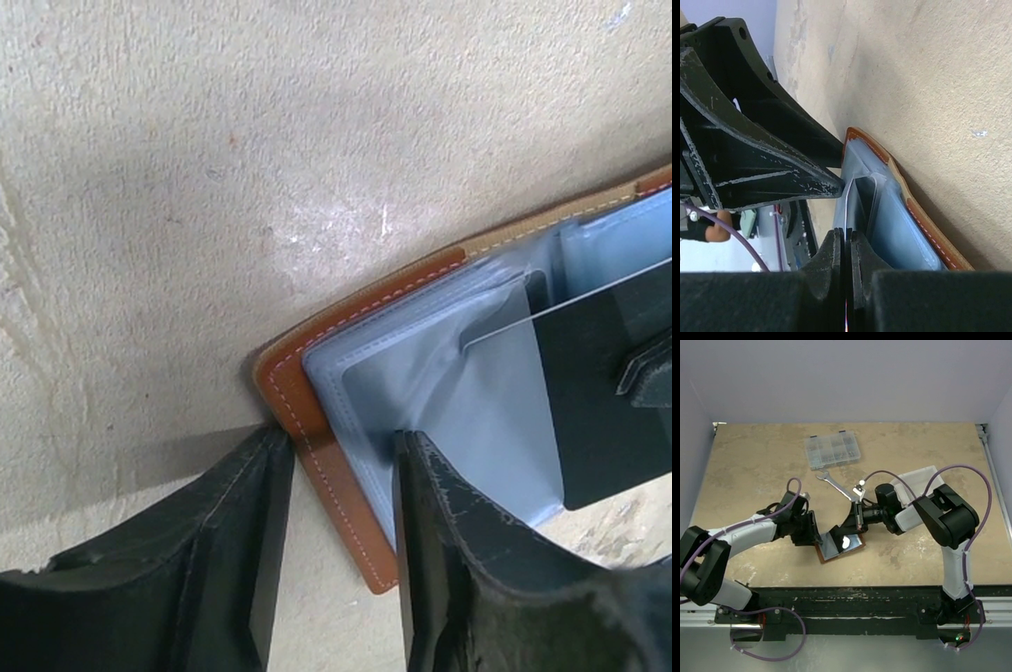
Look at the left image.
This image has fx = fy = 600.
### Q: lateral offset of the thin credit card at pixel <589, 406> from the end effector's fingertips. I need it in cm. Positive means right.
6.5

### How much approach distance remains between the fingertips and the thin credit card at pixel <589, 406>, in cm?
1.1

